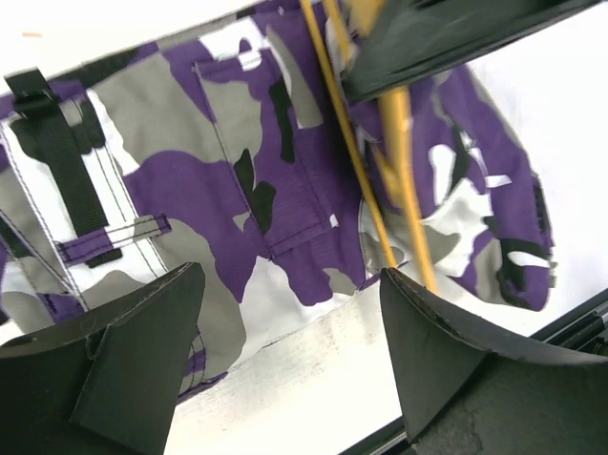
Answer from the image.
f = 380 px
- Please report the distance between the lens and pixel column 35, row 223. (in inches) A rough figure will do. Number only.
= 7
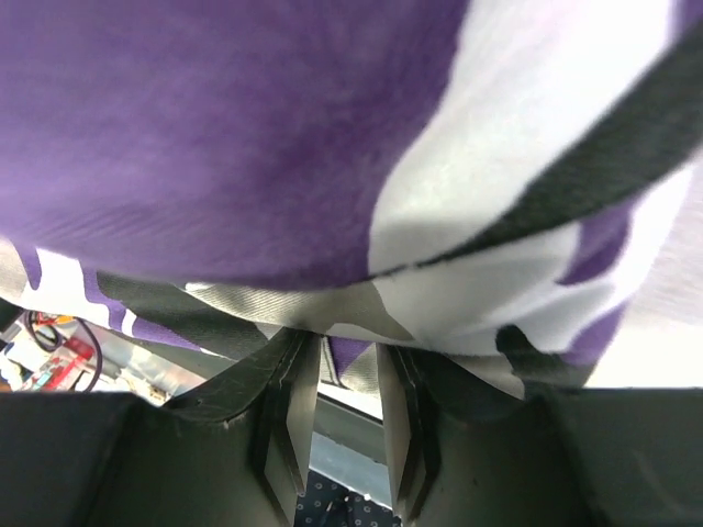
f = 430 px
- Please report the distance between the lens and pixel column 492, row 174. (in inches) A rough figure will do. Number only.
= 3
